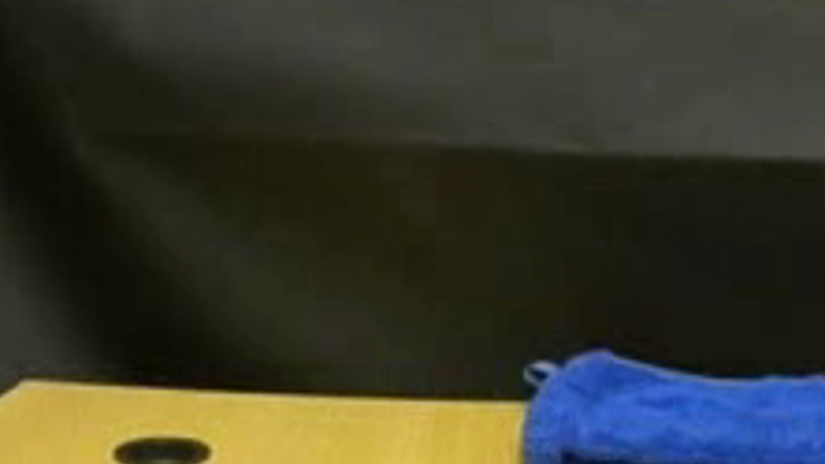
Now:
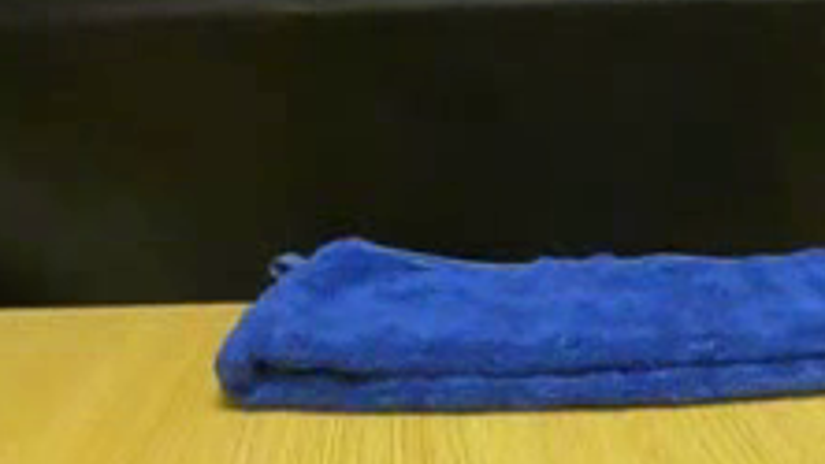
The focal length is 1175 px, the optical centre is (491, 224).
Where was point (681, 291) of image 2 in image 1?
out of view
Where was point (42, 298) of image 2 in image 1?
[297, 384]
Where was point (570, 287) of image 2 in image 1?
[804, 401]
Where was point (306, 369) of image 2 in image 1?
[606, 461]
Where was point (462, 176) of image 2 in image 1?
[697, 300]
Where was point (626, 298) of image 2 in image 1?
out of view
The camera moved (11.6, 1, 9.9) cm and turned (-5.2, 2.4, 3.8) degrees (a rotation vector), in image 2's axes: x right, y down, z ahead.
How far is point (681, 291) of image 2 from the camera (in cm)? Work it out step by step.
Same point in image 1: out of view, so can't triangulate
Depth by eye: about 53.5 cm
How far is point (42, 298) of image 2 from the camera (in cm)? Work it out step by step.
Same point in image 1: (297, 384)
Lens distortion: too large to triangulate
Depth by eye: about 67.2 cm
